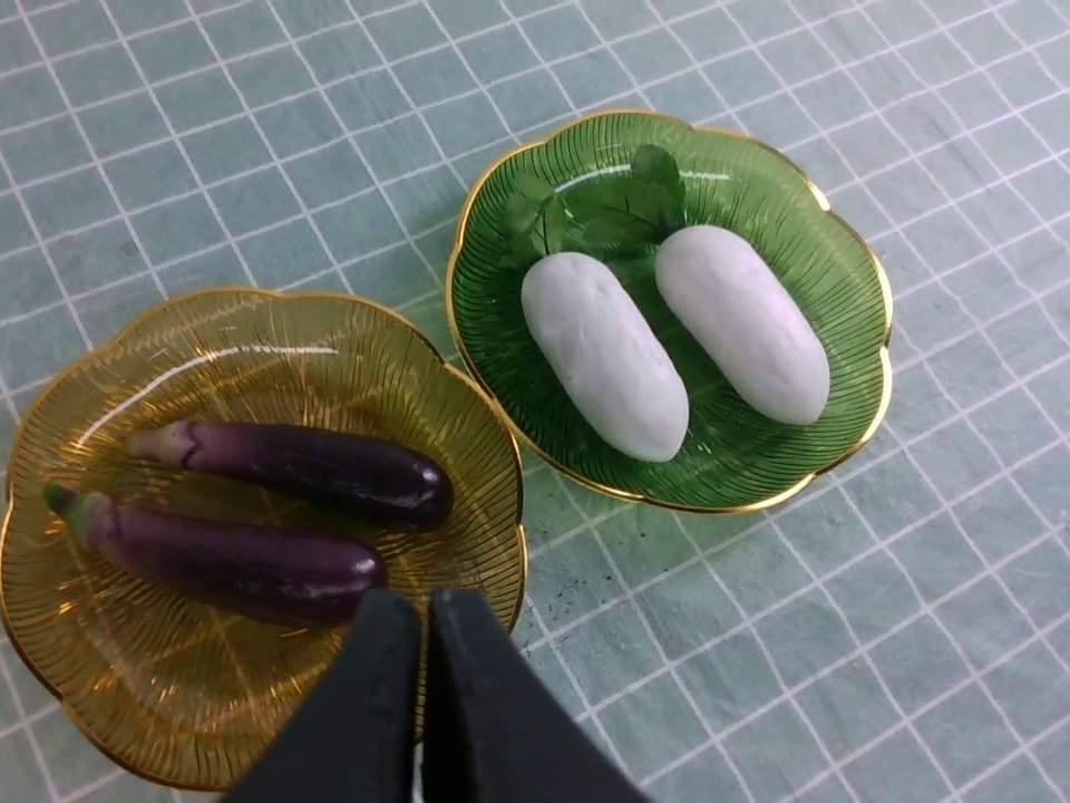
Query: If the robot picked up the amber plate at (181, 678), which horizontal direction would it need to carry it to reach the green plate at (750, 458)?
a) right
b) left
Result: a)
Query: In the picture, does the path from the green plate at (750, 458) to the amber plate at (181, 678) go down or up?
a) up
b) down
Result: b)
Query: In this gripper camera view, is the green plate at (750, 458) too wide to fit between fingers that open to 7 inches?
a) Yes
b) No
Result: a)
